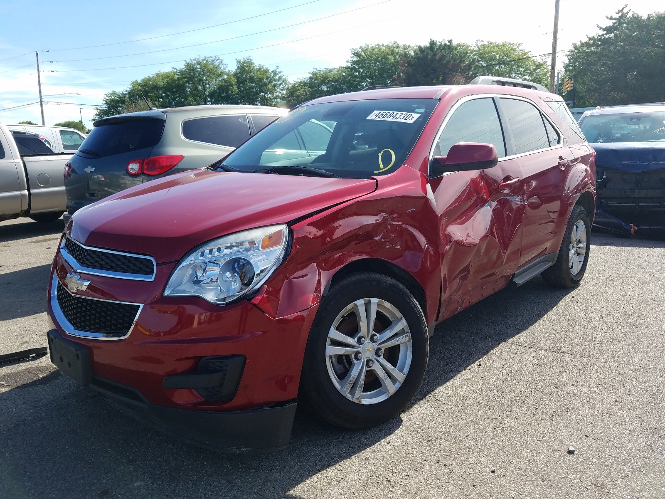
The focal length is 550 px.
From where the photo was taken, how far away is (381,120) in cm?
351

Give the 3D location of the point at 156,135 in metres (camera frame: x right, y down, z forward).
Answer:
(-1.88, -1.22, 5.88)

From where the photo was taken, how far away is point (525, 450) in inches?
103

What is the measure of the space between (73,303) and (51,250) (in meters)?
5.91

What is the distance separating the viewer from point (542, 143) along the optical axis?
453 centimetres

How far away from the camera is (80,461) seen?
101 inches

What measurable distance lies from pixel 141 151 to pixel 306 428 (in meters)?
4.04

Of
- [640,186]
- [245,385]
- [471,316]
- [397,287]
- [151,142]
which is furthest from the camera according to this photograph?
[640,186]

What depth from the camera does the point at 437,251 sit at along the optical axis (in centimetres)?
307

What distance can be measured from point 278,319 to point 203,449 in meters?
0.87

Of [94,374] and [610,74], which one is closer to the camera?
[94,374]

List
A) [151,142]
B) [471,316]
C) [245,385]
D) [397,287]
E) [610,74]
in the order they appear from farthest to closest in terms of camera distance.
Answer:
[610,74]
[151,142]
[471,316]
[397,287]
[245,385]

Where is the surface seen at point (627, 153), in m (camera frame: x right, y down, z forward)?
(4.05, -1.32, 7.57)

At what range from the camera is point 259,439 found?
234cm

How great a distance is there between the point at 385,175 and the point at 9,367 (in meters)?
2.76

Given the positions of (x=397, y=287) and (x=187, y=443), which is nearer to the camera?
(x=187, y=443)

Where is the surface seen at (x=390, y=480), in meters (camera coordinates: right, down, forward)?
(0.25, 1.01, 2.41)

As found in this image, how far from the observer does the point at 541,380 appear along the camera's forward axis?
3.37 m

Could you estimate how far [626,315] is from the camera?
14.7 ft

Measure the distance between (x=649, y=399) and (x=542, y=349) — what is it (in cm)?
82

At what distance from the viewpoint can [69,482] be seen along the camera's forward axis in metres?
2.41

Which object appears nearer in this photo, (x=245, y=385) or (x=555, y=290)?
(x=245, y=385)

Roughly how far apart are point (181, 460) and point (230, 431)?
0.47 m
